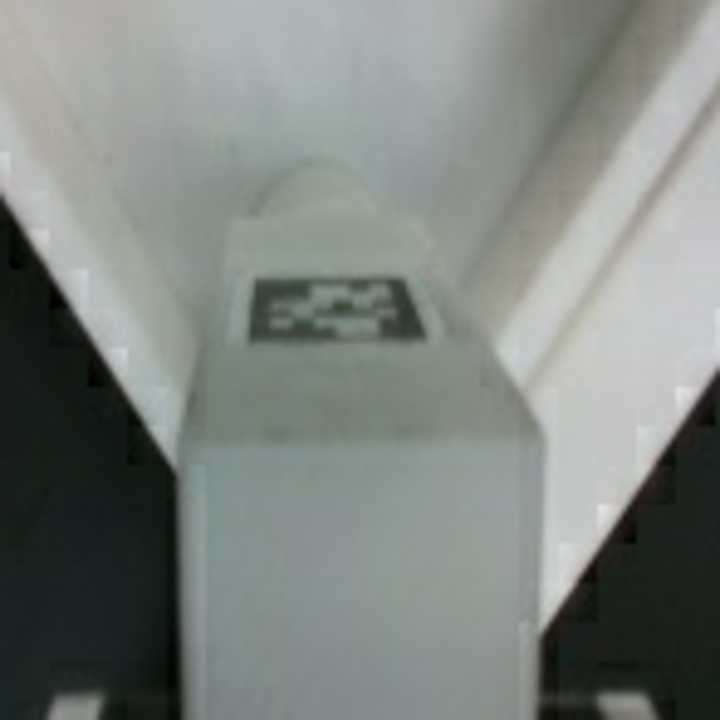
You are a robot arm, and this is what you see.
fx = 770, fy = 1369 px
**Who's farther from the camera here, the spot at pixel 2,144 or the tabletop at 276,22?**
Looks like the tabletop at 276,22.

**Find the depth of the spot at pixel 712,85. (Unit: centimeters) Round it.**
That's 13 cm.

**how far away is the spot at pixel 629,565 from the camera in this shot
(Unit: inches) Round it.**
I'd estimate 7 in.

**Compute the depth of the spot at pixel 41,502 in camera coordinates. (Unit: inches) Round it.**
That's 6 in.

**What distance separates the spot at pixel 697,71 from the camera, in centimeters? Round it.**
The depth is 13 cm.

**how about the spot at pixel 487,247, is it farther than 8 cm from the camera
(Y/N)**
Y

